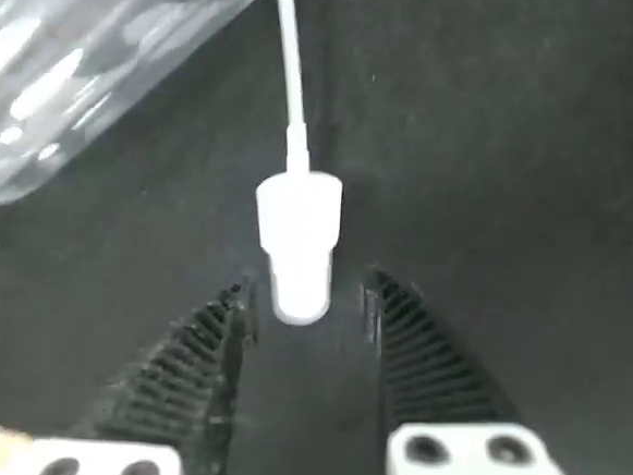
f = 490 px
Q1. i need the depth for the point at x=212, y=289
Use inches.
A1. 6.3

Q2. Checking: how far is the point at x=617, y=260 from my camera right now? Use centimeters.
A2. 16.5

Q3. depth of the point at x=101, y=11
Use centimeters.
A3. 10.0

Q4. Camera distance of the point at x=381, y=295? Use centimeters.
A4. 12.2

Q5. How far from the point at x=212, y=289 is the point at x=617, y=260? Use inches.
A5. 5.2

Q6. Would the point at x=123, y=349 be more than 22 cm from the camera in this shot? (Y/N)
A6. N

